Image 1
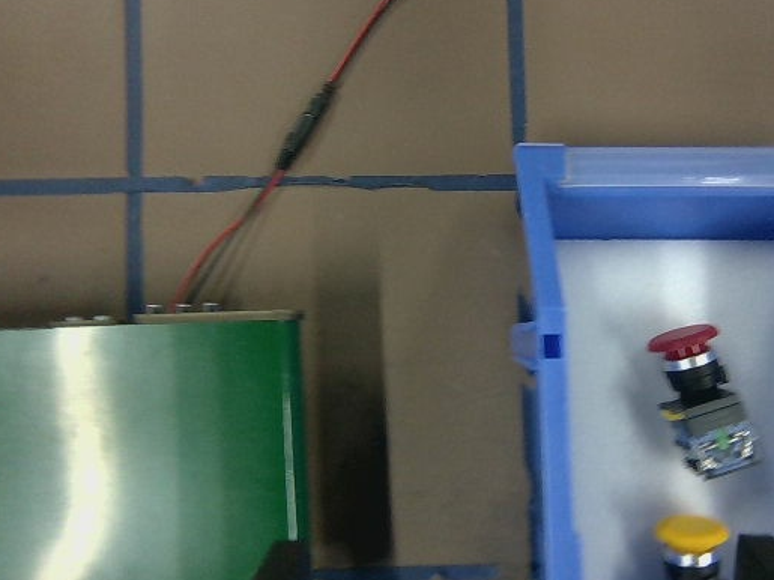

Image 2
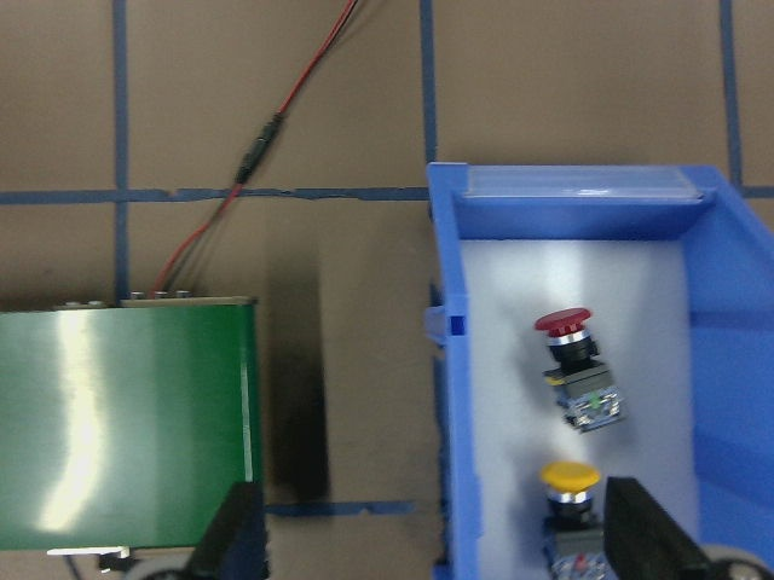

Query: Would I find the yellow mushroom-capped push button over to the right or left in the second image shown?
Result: right
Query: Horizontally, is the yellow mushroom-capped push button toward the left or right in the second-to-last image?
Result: right
